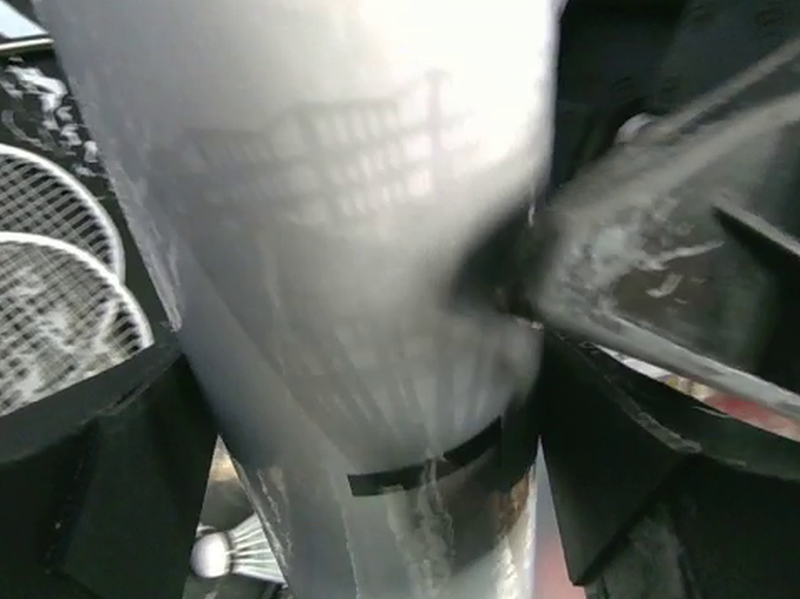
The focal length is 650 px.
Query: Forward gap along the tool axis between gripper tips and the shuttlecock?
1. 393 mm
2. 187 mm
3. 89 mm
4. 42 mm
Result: 4
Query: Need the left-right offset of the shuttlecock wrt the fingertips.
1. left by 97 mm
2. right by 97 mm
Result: 1
